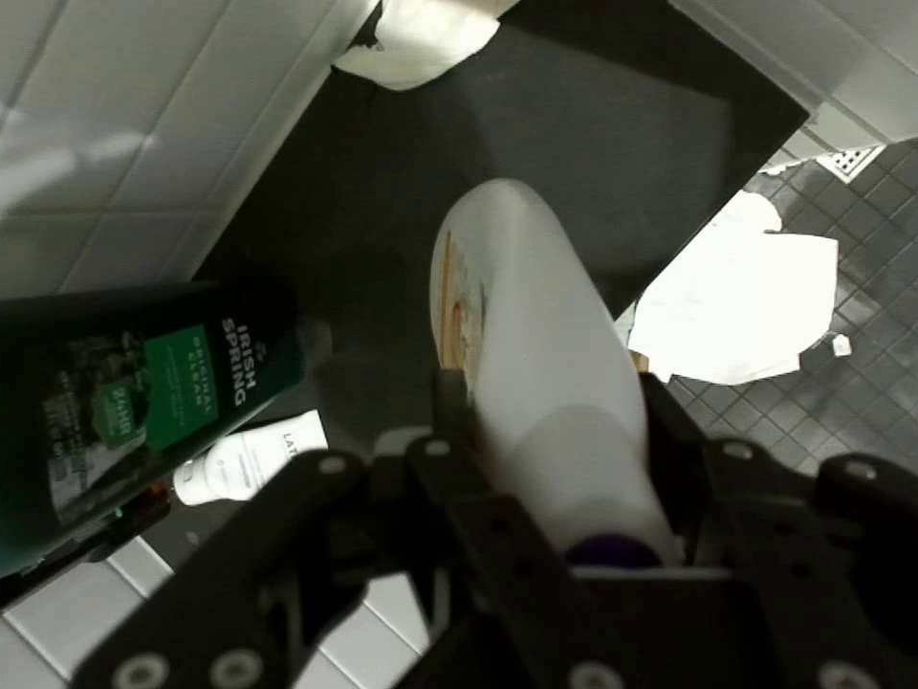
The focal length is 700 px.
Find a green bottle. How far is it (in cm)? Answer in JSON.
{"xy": [2, 411], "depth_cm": 21.6}
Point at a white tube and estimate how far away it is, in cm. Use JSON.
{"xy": [231, 468], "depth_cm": 43.9}
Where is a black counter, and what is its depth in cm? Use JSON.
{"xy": [575, 115], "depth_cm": 35.4}
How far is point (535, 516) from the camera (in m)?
0.12
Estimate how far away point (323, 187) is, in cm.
40.1
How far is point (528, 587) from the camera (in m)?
0.08
